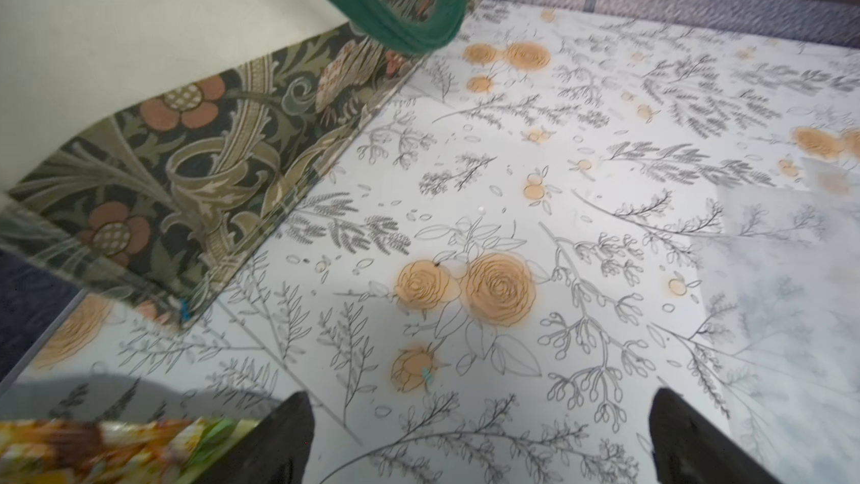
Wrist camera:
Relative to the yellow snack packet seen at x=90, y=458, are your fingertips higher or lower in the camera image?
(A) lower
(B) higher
B
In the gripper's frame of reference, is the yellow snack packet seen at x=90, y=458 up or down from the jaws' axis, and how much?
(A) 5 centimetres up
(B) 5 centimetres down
B
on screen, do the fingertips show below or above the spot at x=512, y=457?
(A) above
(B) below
A
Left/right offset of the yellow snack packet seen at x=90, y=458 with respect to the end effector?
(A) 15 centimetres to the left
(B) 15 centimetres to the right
A
